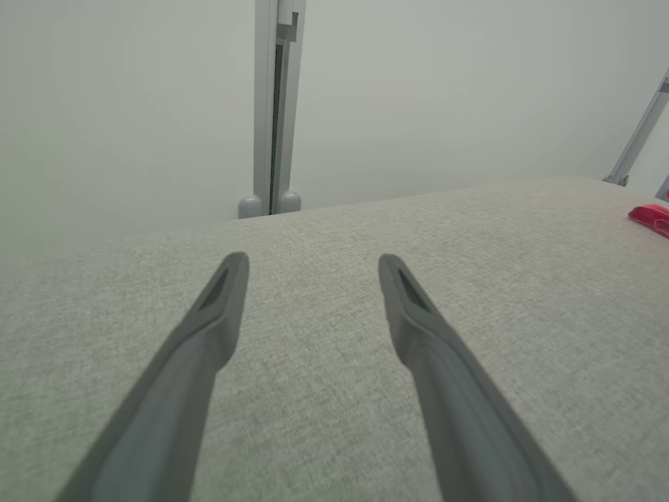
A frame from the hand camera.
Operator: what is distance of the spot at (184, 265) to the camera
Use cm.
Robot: 20.0 centimeters.
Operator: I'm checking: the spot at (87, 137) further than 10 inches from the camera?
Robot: Yes.
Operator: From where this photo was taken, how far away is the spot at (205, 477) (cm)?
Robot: 10.4 centimeters.
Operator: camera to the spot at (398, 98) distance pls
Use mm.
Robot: 565 millimeters.
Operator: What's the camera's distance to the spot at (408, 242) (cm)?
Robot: 24.1 centimeters.
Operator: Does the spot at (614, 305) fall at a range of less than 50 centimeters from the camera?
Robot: Yes.
